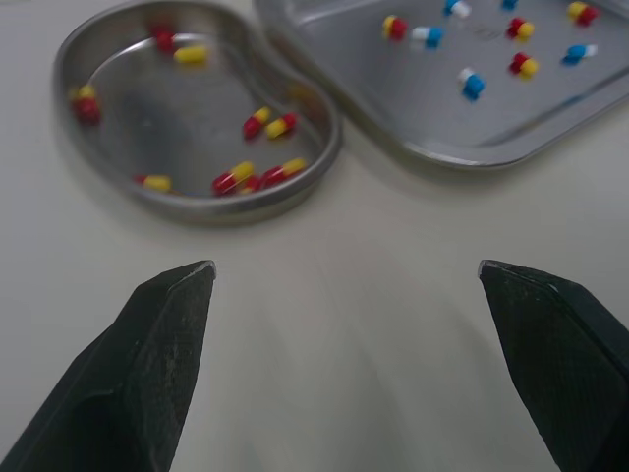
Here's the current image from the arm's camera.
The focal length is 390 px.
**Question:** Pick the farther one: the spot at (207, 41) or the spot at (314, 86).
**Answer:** spot at (207, 41)

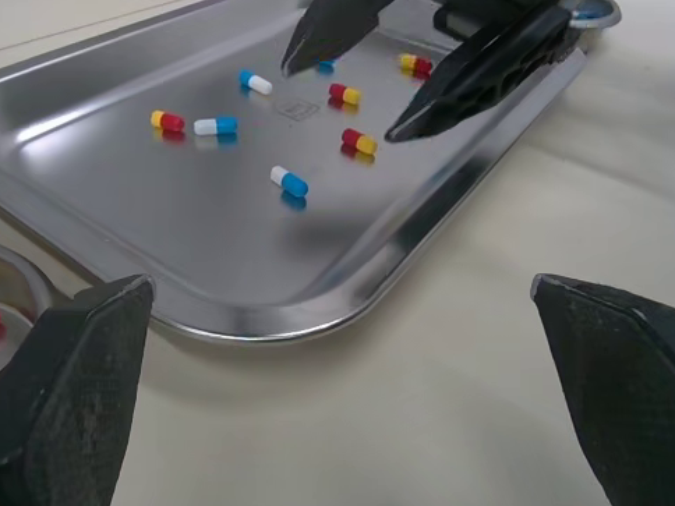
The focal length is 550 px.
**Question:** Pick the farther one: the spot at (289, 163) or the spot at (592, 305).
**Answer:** spot at (289, 163)

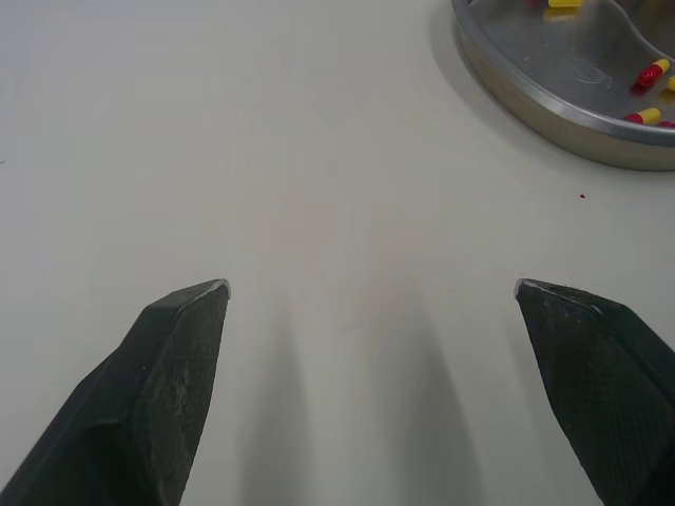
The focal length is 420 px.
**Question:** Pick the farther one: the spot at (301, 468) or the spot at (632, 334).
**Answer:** spot at (301, 468)

